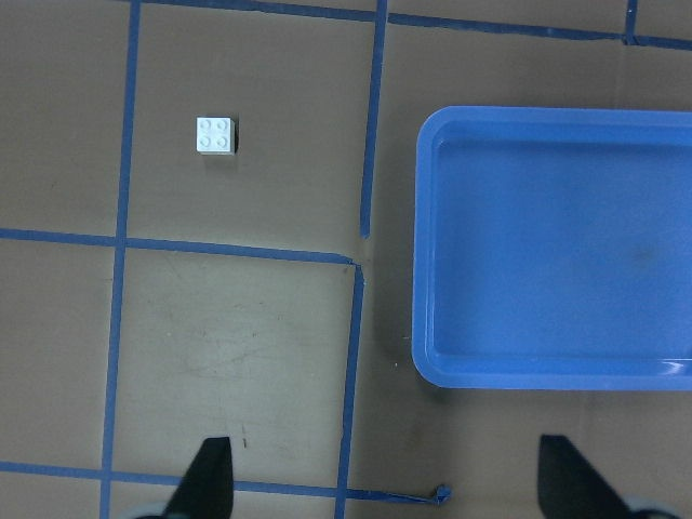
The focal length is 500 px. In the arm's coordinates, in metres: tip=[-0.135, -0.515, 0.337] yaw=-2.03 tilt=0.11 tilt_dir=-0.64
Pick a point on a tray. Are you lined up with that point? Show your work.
Tray: at (562, 249)
Where the gripper would land: (357, 317)
Offset right in the picture ≈ 0.207 m
Offset up in the picture ≈ 0.066 m
Picture right, in the arm's axes = (cos(yaw), sin(yaw)) = (cos(-2.03), sin(-2.03)) = (-0.443, -0.896)
Picture up, in the arm's axes = (-sin(yaw), cos(yaw)) = (0.896, -0.443)
Move = offset right × picture right + offset up × picture up = 0.207 × (-0.443, -0.896) + 0.066 × (0.896, -0.443) = (-0.033, -0.215) m
Target = tip + move = (-0.135, -0.515) + (-0.033, -0.215) = (-0.168, -0.730) m
Distance to move = √((-0.033)² + (-0.215)²) = 0.218 m
Lined up (within 0.02 m)? 0.218 ≥ 0.02, so no
